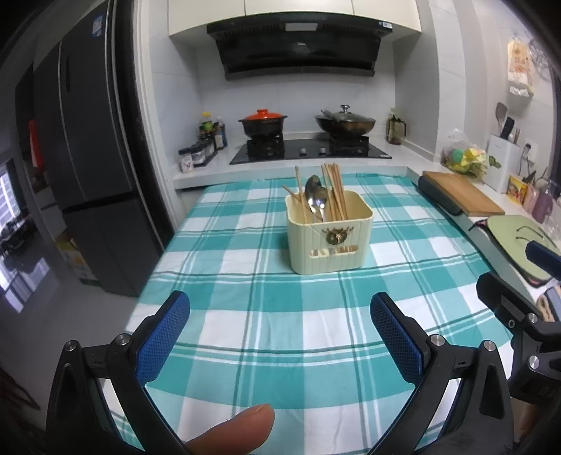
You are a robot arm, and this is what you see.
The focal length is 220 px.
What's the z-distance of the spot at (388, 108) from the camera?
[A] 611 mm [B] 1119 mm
[B] 1119 mm
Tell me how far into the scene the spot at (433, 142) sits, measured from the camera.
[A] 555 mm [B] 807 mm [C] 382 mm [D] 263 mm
[B] 807 mm
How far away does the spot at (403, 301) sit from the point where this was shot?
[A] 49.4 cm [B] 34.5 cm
[B] 34.5 cm
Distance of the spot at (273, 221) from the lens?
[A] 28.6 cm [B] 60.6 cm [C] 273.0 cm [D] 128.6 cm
[B] 60.6 cm
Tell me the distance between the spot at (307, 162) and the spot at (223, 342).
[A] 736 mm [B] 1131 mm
[A] 736 mm
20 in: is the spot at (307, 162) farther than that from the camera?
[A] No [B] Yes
[B] Yes
